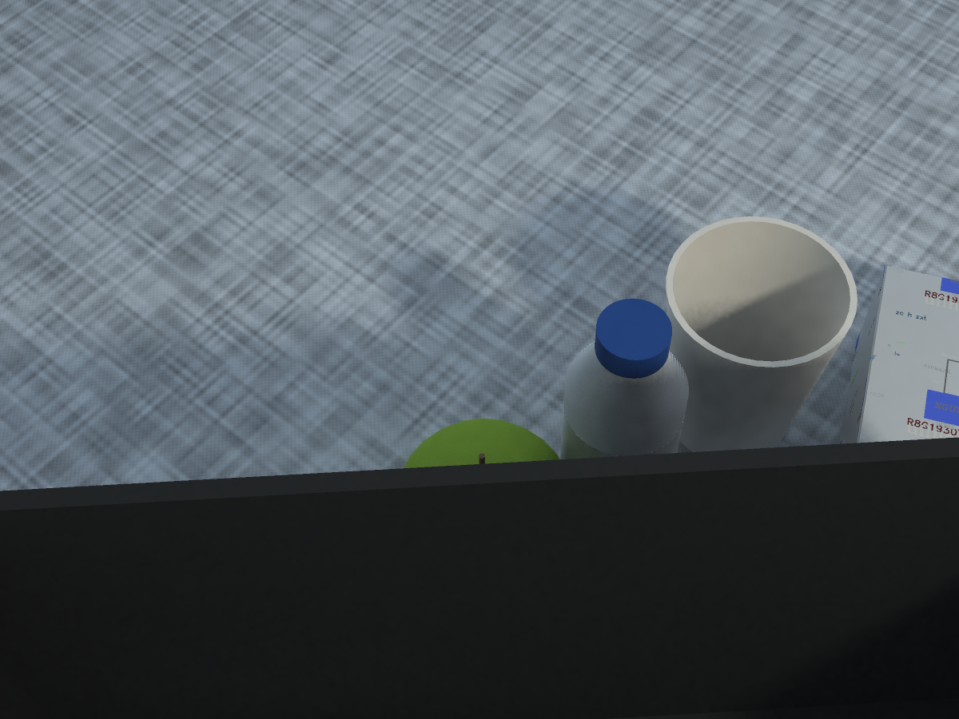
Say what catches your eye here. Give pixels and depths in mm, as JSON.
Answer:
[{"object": "bottle", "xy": [625, 387], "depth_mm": 517}]

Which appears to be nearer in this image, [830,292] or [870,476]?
[870,476]

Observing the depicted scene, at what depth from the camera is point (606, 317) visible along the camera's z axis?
1.682 ft

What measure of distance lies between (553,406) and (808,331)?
0.131 metres

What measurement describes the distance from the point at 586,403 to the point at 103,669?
214mm

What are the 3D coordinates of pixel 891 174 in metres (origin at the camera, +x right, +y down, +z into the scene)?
(0.234, -0.105, 0.734)

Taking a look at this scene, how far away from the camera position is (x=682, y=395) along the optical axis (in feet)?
1.756

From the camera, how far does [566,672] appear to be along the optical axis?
0.509 m

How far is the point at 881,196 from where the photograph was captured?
28.52 inches

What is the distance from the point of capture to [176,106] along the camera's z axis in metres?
0.777

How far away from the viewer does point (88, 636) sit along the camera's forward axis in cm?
45.6

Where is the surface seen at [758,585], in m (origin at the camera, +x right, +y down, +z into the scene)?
(0.097, 0.079, 0.449)

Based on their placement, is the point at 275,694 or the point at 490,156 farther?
the point at 490,156

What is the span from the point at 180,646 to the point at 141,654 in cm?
1.6

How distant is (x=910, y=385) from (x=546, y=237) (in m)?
0.222

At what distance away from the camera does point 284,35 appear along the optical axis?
810 mm

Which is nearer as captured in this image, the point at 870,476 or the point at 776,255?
the point at 870,476

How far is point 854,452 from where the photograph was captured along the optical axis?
0.381 m
